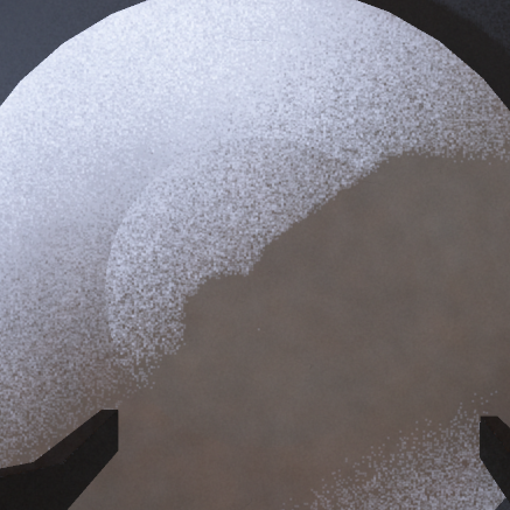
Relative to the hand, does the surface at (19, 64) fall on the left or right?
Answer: Left.
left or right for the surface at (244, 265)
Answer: Left.
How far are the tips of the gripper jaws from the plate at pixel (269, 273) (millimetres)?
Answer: 44 mm.
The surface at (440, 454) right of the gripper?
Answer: Yes.
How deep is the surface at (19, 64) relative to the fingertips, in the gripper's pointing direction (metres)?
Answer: 0.015 m.
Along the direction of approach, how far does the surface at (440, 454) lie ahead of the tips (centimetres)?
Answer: 0.6 cm.
